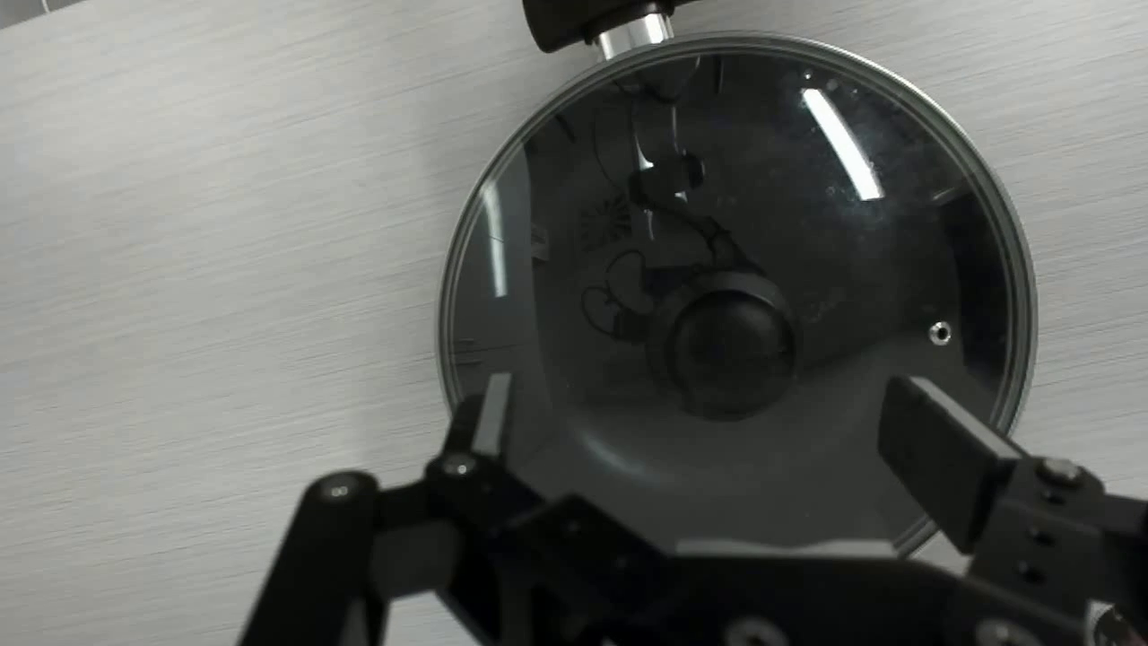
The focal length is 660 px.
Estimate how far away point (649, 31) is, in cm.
27.9
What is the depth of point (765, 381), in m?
0.23
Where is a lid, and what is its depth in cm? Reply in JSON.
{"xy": [767, 312], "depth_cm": 22.5}
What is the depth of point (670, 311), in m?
0.24
